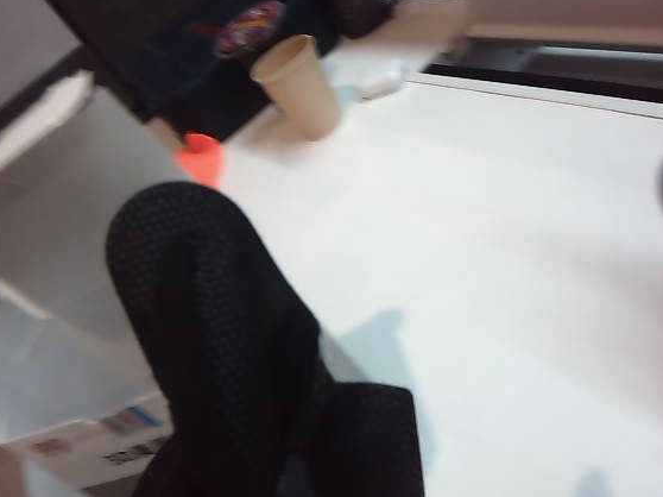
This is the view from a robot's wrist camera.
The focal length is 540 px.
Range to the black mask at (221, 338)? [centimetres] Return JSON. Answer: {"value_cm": 7.8}
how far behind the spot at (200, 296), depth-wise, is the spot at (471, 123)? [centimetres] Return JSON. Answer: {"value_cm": 42.2}
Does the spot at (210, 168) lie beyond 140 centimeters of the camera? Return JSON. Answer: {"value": false}
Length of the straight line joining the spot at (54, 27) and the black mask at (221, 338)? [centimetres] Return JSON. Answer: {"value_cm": 262.2}
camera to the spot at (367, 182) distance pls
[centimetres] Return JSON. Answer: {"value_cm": 51.7}
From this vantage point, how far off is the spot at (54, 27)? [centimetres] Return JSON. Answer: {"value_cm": 224.2}
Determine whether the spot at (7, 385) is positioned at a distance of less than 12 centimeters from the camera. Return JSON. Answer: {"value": false}
